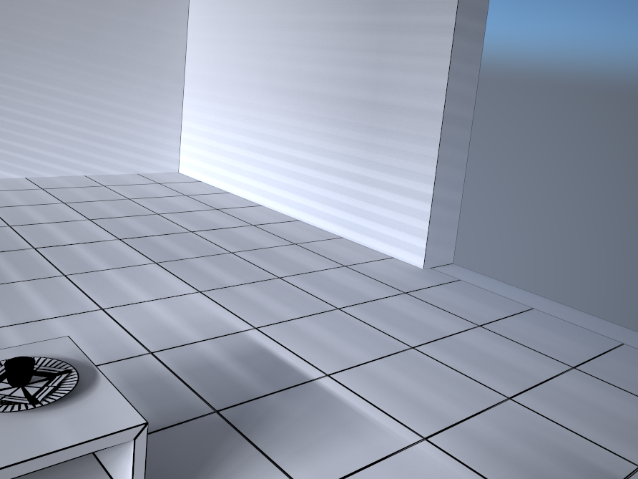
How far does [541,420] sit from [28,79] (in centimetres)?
571

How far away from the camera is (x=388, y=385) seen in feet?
9.91

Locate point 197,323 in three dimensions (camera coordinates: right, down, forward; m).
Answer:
(-0.66, 0.45, 3.49)

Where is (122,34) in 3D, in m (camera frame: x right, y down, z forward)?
(-2.14, -2.22, 6.72)

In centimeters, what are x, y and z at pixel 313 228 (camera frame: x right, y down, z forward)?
(-5, -11, 569)

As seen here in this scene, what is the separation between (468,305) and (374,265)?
880 millimetres

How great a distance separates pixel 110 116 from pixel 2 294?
372 cm

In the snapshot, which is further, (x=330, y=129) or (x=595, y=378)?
(x=330, y=129)

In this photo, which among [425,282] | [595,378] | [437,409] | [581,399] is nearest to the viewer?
[437,409]

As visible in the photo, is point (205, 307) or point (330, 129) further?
point (330, 129)

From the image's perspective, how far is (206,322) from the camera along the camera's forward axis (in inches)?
138

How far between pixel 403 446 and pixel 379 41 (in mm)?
3341

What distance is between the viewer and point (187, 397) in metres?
2.76

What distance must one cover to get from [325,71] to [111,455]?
161 inches

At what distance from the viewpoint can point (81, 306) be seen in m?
3.55

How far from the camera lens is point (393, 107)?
192 inches

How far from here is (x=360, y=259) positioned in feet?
16.1

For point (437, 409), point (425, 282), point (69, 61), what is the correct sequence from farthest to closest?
point (69, 61), point (425, 282), point (437, 409)

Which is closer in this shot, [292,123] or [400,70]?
[400,70]

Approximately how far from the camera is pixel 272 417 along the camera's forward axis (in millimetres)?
2676

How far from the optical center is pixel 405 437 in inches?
103

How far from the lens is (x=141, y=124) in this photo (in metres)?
7.15

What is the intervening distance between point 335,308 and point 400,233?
4.20 feet
